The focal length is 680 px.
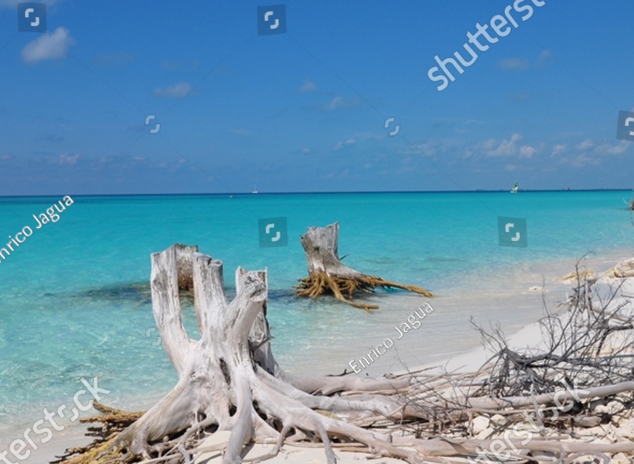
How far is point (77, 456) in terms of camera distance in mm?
4986

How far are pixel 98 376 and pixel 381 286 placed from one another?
916cm

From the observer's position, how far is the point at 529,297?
14.5m

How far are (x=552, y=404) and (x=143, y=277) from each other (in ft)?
48.9

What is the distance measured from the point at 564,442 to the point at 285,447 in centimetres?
196

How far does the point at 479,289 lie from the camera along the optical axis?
16239mm

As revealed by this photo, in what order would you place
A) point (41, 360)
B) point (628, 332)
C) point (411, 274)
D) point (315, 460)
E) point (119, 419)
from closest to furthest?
point (315, 460)
point (119, 419)
point (628, 332)
point (41, 360)
point (411, 274)

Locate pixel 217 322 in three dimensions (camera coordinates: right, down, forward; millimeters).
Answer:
(-842, 762, 5652)

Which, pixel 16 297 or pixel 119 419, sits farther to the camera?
pixel 16 297

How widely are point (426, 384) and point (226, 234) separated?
31.1m

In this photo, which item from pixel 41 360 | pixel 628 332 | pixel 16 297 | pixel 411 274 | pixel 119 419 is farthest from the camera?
pixel 411 274

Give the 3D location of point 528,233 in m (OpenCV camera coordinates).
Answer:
(10.79, 0.13, 35.53)

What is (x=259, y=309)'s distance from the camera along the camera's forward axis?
5.48m

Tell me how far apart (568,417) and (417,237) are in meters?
28.6

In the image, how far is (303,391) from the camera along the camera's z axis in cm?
606

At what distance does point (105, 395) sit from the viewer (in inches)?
310

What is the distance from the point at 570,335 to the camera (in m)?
5.78

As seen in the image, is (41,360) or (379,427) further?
(41,360)

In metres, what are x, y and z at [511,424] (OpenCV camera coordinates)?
(1.42, 1.41, 5.01)

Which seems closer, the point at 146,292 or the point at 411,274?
the point at 146,292

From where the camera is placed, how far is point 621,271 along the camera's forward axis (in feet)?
50.1

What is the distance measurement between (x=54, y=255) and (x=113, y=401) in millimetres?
18889

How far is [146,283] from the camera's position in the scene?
17.3 metres
